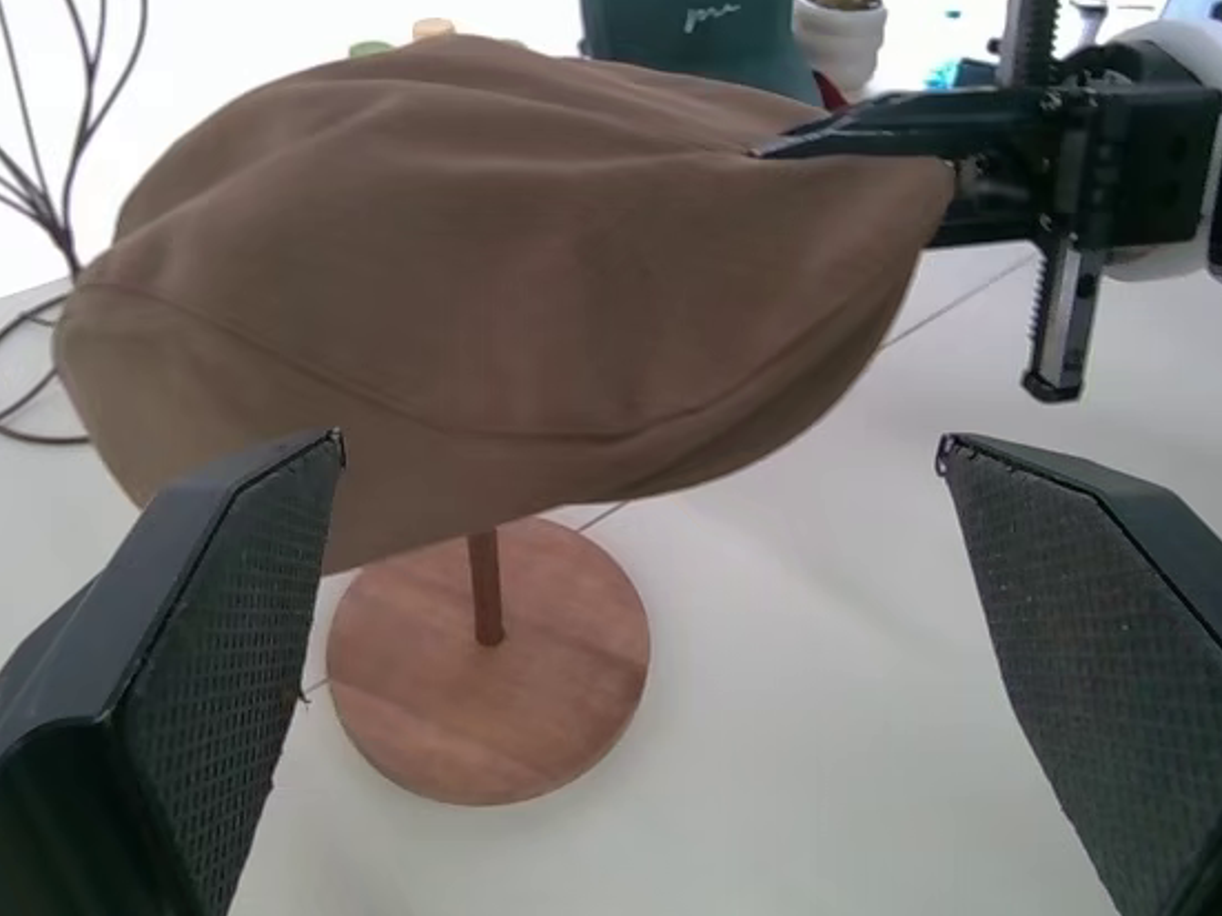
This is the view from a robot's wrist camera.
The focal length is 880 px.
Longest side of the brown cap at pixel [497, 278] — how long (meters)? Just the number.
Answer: 0.213
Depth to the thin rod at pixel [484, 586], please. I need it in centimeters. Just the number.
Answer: 36.2
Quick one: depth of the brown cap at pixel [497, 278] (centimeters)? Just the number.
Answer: 18.9
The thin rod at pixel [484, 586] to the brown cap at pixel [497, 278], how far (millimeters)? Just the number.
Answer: 203
